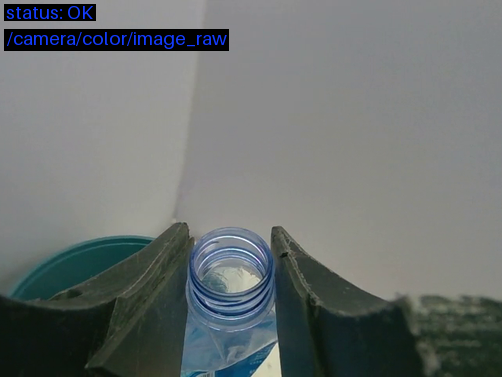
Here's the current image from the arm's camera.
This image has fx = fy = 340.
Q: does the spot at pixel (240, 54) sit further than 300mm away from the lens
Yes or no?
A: Yes
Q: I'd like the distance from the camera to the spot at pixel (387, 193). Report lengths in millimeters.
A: It's 648mm away.
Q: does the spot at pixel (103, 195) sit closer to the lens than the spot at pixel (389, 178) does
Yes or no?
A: Yes
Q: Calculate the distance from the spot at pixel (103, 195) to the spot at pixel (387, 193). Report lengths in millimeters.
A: Looks like 510mm.
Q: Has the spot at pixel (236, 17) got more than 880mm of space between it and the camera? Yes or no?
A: No
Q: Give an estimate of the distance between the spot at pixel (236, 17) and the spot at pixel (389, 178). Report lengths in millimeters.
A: About 399mm, straight-line.
